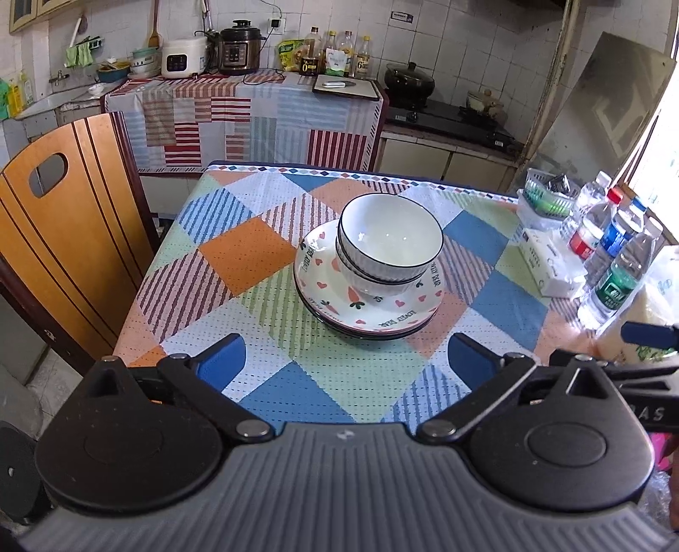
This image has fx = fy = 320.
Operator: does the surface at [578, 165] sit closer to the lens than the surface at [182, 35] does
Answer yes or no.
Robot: yes
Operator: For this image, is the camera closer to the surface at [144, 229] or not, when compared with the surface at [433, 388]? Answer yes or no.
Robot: no
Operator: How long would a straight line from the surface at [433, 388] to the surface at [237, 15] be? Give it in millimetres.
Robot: About 1780 mm, straight-line.
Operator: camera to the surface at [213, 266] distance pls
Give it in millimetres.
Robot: Close to 434 mm.
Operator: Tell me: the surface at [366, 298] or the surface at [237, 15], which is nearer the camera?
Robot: The surface at [366, 298] is closest.
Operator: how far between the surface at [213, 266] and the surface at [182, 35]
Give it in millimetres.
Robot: Estimated: 1607 mm.
